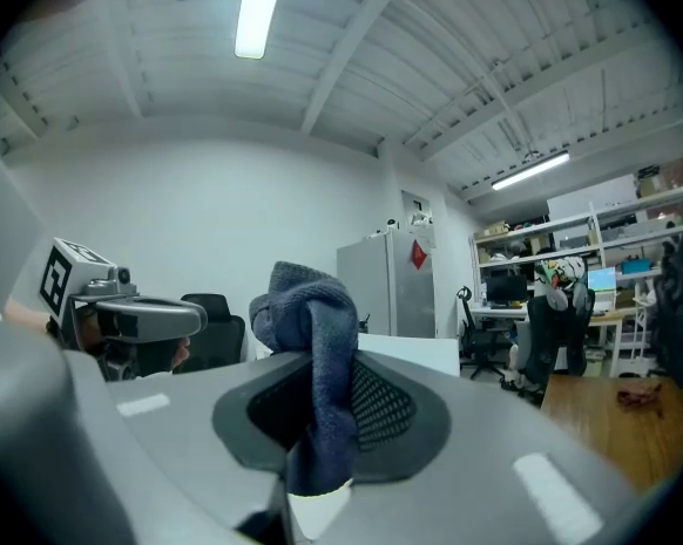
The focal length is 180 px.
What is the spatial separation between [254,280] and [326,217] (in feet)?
2.638

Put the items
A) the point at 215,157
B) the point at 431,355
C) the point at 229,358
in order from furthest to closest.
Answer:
the point at 215,157, the point at 229,358, the point at 431,355

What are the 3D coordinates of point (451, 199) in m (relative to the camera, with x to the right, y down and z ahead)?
(1.867, -1.213, 2.584)

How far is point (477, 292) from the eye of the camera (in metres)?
2.565

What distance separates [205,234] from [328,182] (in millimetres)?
1138

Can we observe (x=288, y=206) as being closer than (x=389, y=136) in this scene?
Yes

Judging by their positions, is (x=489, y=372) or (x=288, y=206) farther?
(x=489, y=372)

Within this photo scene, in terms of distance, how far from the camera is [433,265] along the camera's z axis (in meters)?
1.769

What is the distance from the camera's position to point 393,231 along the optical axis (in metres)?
0.989

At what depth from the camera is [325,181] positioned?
1.537 meters

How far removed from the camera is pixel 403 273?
1.001 metres

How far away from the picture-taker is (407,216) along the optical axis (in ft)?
5.461

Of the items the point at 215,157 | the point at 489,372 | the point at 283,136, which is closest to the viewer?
the point at 215,157

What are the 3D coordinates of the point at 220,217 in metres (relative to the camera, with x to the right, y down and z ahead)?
(-0.900, -0.400, 1.120)

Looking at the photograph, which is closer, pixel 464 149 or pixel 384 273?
pixel 384 273

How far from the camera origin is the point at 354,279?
48.20 inches

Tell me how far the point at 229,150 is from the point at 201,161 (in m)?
0.254

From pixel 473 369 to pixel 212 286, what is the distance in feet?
9.702

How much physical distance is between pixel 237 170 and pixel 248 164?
0.106 metres

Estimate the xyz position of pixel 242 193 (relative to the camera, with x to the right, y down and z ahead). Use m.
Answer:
(-0.778, -0.610, 1.201)

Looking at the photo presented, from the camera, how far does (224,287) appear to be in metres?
1.109

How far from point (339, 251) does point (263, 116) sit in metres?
1.572

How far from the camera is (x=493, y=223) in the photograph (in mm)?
3169
